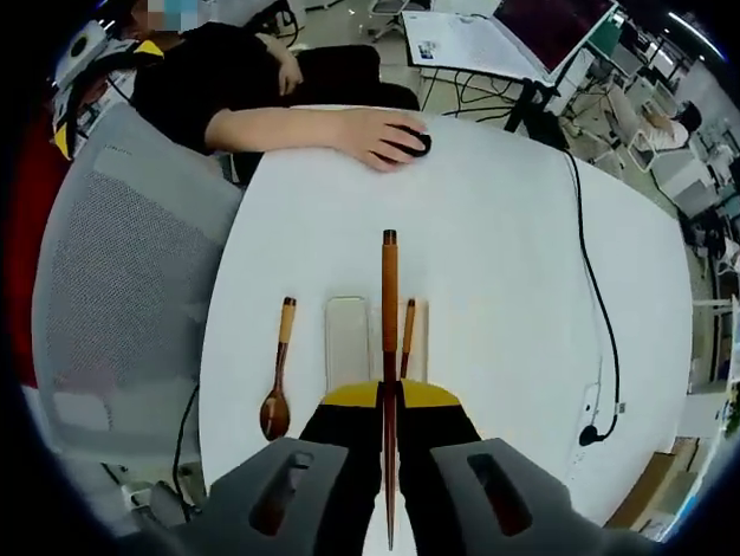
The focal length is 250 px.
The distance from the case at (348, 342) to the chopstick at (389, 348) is 16.6 centimeters.
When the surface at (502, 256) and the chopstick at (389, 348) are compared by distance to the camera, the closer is the chopstick at (389, 348).
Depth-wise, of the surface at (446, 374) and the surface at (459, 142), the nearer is the surface at (446, 374).
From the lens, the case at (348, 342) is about 28.4 centimeters away.
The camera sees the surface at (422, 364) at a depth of 27.1 centimeters.
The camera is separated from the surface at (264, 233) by 32.4 centimeters.
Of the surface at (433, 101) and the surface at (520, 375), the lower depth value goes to the surface at (520, 375).
